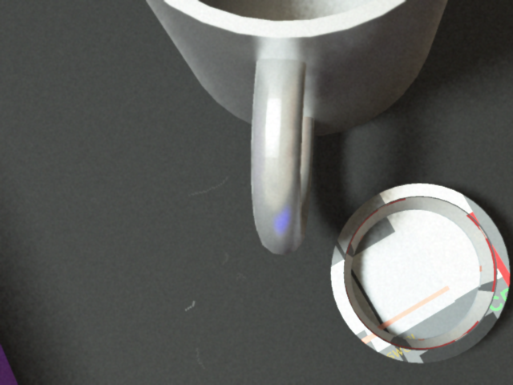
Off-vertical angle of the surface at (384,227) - 90 deg
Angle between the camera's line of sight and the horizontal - 82 deg
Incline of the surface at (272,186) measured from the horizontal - 44 deg
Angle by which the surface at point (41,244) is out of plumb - 90 deg
